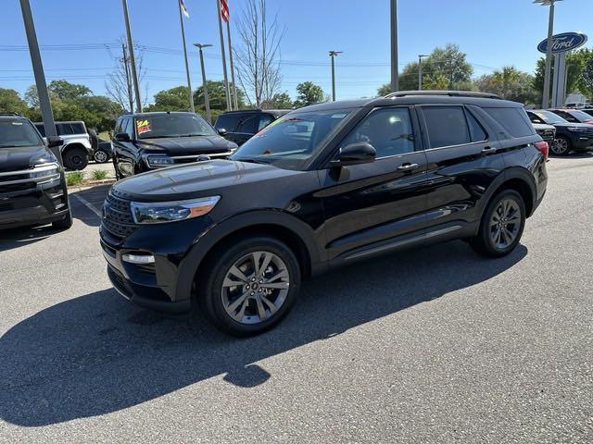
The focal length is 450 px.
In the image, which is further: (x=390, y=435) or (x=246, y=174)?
(x=246, y=174)

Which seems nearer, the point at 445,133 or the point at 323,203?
the point at 323,203

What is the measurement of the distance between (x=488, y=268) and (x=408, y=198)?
4.60 ft

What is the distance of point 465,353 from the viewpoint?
3.04 meters

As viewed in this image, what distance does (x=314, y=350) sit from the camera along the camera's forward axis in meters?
3.17

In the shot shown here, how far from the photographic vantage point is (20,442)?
2.32m

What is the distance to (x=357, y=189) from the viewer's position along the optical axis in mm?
3674

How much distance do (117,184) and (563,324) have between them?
3.72m

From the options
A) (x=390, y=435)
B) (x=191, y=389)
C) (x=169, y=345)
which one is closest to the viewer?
(x=390, y=435)

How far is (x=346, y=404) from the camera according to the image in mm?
2559

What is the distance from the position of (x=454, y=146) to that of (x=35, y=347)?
4030mm

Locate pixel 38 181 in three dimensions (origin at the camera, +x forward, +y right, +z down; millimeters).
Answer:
(6172, -3579, -559)

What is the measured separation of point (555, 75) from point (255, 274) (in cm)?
3343

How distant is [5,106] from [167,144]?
6931cm

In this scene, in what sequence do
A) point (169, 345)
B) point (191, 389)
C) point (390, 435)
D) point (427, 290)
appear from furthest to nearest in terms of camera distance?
point (427, 290) > point (169, 345) > point (191, 389) > point (390, 435)

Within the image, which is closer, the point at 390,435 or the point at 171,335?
the point at 390,435

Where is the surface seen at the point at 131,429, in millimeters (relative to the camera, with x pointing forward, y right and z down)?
(2408, -895, 1126)

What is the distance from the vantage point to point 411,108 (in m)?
4.19

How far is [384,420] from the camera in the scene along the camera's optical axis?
2.41 metres

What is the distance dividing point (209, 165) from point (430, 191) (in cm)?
205

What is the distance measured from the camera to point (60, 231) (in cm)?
689

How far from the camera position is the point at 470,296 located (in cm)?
399

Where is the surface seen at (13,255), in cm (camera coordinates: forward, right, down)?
(571, -364, 43)
